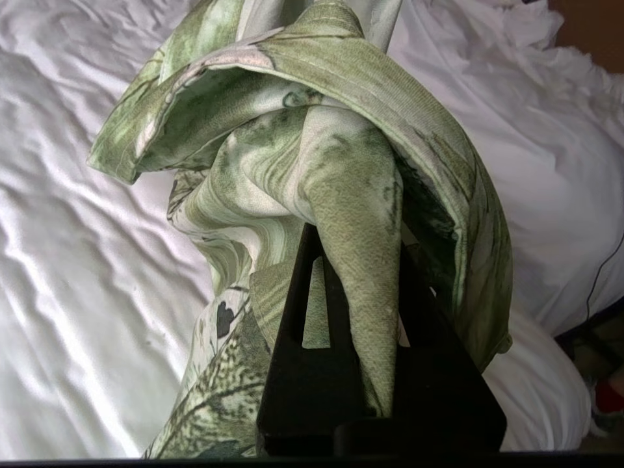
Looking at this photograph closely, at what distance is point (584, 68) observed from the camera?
140.4 centimetres

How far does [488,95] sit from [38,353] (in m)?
1.135

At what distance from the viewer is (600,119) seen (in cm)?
119.8

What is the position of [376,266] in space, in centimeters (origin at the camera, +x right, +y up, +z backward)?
(1.2, -0.6, -7.9)

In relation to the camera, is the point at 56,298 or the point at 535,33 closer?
the point at 56,298

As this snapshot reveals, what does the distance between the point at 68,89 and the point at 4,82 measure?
0.211 feet

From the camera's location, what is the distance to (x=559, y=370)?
1.768 feet

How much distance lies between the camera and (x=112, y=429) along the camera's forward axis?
302 millimetres

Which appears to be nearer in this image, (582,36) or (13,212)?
(13,212)

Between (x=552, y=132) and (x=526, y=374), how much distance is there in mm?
789

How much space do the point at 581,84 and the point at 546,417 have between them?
49.87 inches

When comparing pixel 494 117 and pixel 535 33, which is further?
pixel 535 33

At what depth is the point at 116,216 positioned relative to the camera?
41.4 cm

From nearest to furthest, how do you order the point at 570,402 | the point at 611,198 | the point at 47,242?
the point at 47,242
the point at 570,402
the point at 611,198

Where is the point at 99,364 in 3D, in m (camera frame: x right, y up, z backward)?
(-0.167, -0.102, -0.327)

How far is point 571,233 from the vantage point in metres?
1.021

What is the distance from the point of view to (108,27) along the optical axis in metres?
0.607

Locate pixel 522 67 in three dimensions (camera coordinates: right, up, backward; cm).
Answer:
(64.4, 51.0, -129.8)

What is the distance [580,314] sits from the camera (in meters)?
1.087

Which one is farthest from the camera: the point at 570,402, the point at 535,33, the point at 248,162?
the point at 535,33

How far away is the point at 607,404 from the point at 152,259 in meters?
1.418

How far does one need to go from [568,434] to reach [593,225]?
66.5 centimetres

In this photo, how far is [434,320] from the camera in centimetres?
8.6
